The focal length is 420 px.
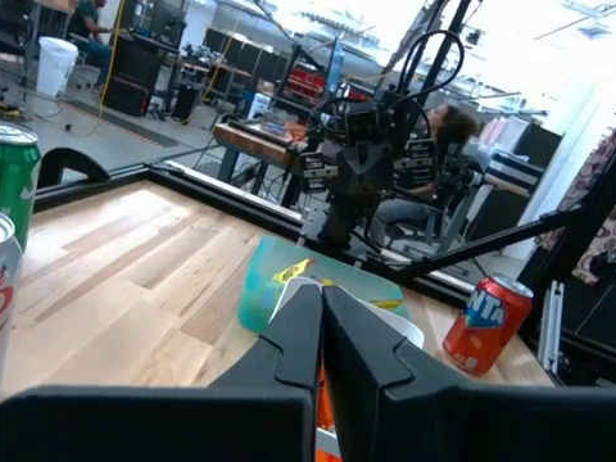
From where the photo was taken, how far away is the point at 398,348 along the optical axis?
72 mm

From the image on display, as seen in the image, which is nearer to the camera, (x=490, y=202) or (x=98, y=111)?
(x=490, y=202)

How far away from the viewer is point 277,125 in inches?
98.10

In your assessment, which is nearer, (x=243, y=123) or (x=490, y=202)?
(x=243, y=123)

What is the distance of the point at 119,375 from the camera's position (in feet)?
1.029

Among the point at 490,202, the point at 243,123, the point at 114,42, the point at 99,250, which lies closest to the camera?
the point at 99,250

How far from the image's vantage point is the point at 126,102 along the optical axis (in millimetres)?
5093

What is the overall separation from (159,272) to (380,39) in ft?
14.359

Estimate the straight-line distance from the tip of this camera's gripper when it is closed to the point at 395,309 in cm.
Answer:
40.9

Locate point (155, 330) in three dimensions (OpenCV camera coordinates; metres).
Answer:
(-0.142, 0.093, 0.378)

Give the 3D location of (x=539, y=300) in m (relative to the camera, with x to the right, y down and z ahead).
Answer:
(0.395, 0.120, 0.728)

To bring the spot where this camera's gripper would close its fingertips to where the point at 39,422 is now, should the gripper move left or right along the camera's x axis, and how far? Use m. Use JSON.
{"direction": "left", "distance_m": 0.027}

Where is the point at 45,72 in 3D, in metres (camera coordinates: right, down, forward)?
(-2.945, -1.777, 4.486)

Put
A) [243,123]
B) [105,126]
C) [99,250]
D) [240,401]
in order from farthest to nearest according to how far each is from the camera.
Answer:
[105,126], [243,123], [99,250], [240,401]

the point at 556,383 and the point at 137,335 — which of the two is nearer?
the point at 137,335

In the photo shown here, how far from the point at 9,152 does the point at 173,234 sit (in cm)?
27.0

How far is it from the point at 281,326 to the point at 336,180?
52.3 cm

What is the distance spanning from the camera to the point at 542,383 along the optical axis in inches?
23.61

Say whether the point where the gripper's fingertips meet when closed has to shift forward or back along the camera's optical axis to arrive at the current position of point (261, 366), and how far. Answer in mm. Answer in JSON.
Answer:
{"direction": "back", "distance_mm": 46}

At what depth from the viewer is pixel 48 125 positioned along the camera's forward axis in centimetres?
367.4

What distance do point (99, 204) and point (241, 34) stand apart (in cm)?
483.6

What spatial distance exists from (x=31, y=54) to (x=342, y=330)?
18.594ft

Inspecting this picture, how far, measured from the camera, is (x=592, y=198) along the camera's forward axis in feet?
2.202

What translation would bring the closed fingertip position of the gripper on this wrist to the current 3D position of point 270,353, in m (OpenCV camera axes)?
(-0.011, 0.000, -0.041)

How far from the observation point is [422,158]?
0.560 m

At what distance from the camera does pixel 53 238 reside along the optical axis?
452 mm

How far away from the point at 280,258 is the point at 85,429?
48.7 centimetres
